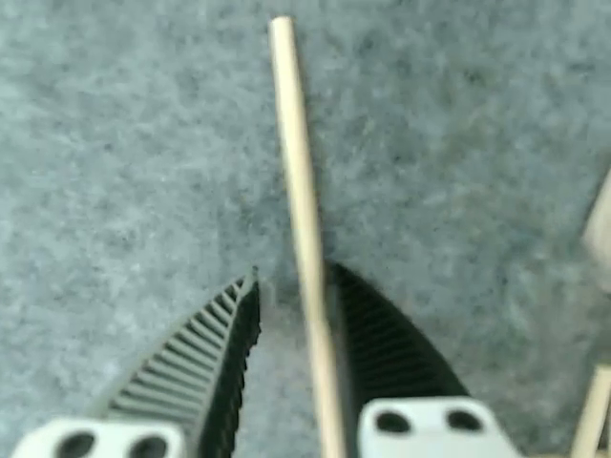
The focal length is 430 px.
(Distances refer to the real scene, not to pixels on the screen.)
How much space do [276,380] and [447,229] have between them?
0.080m

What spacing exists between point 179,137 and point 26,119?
0.047 meters

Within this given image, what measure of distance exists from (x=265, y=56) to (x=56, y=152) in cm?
7.2

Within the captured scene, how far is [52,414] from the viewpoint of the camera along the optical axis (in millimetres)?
164

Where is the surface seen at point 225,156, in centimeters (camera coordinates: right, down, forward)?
(-2.3, -2.2, 13.6)

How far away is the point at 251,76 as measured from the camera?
128 mm

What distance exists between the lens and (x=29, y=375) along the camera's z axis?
161 millimetres

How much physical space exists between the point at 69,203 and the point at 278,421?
0.106m

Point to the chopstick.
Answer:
(295,162)

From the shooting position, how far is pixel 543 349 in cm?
15.1

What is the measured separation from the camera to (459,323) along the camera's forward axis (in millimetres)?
149

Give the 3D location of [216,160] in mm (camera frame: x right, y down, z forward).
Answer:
(-26, -21, 136)

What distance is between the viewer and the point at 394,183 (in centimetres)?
13.6

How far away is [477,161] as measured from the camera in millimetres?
133

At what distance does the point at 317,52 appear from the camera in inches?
4.92
